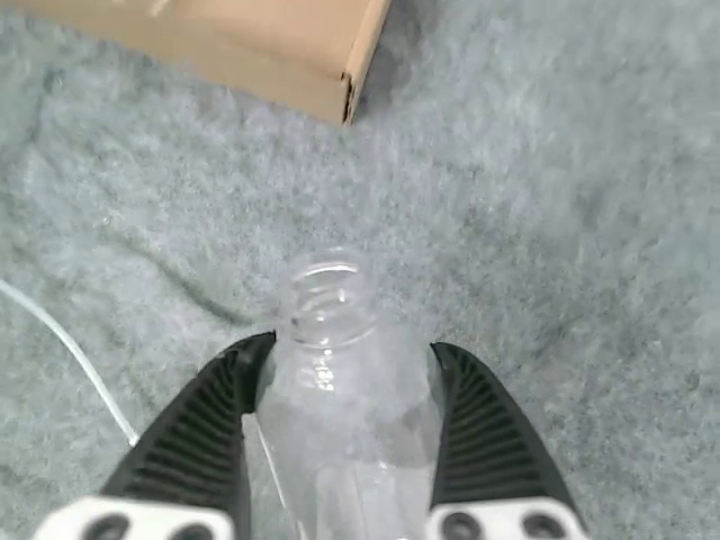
Estimate depth: pixel 486,329. No need to be exact. Spell it out.
=> twenty-two centimetres
Estimate how far from the lens pixel 577,455 is. No need to be exact. Spell it out.
=> twenty-two centimetres
what is distance between pixel 36,91 and pixel 16,344
No need to be exact. Spell it out.
=> ten centimetres
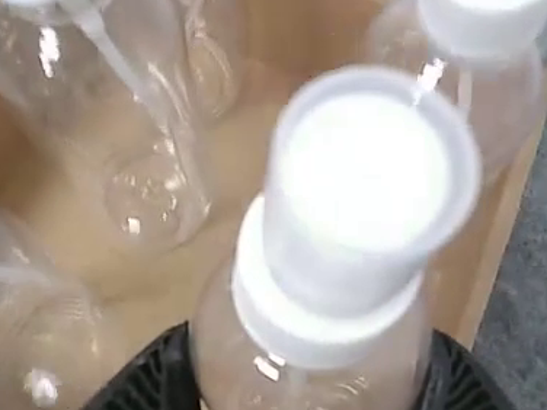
Estimate depth: pixel 250,176. No need to be exact. Spell it out.
=> twenty-seven centimetres
Estimate how far from the lens pixel 419,375 is. No need to be exact. Spell it out.
=> twelve centimetres
what is distance between pixel 419,375 and pixel 122,308
No need to be exact. Spell it out.
=> fifteen centimetres
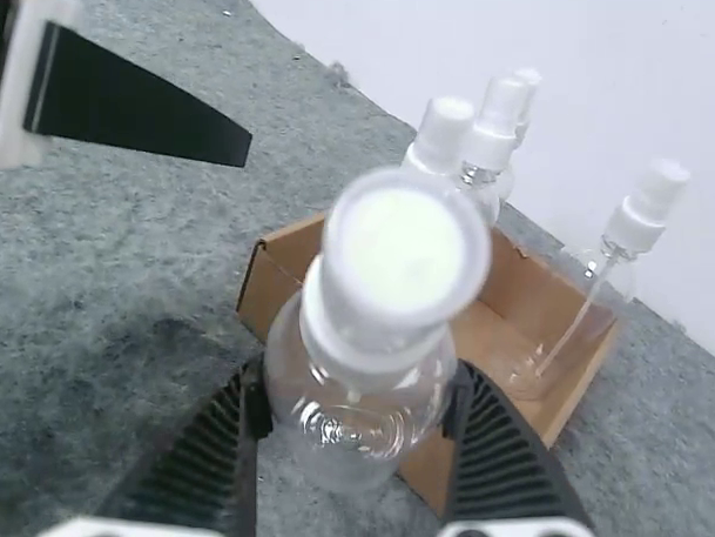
Estimate depth: pixel 496,59. No need to be exact. Spell it out.
=> forty-six centimetres
Estimate how far from the lens pixel 35,32 is. No need to be exact. Spell it out.
=> eleven centimetres
what is distance between pixel 501,96 and the cardboard box at 537,301
No need to be exact. Spell it out.
=> fourteen centimetres
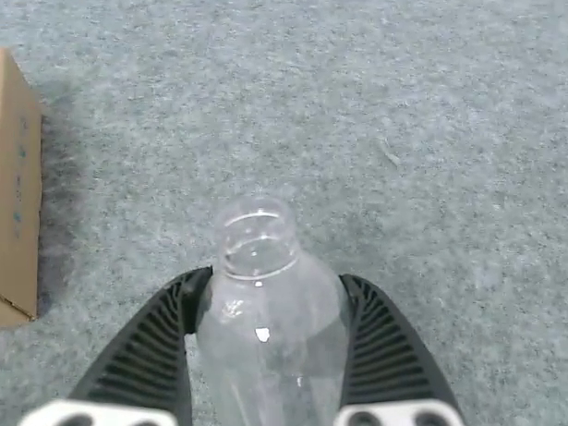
Estimate depth: pixel 157,53. No need to be exact. Spell it out.
=> thirty-three centimetres
Estimate how far from the lens pixel 521,88 is. No need to be exact. Spell it out.
=> thirty-three centimetres
what is distance between the uncapped bottle at 263,340 and pixel 310,82
No need to be exact. Spell it out.
=> twenty-five centimetres
